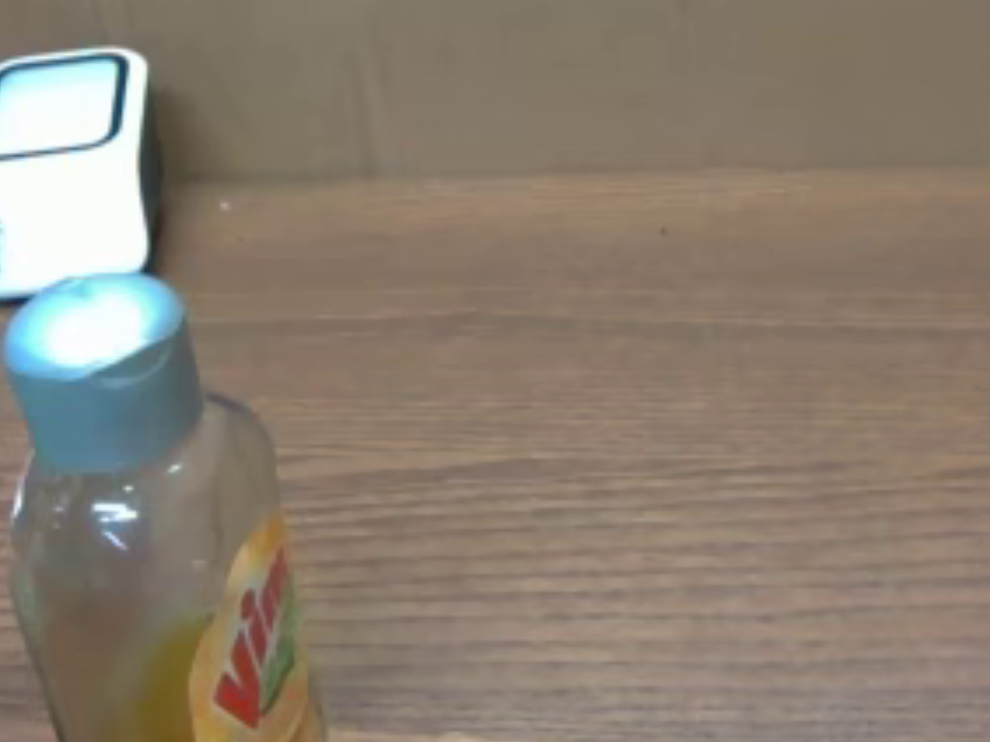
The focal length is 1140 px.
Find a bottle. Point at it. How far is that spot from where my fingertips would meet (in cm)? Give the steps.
Where the fingertips would meet: at (519, 622), depth ≈ 9.5 cm
Bottle: at (155, 593), depth ≈ 20.2 cm
Forward = object depth - fingertip depth = 20.2 - 9.5 = 10.7 cm
Right of the fingertips ≈ -6.5 cm
Down from the fingertips ≈ 3.5 cm
Distance = √(forward² + right² + down²) = √(10.7² + (-6.5)² + 3.5²) = 13.0 cm
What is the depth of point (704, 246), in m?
0.553
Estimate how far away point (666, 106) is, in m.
0.623
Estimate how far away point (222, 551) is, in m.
0.209
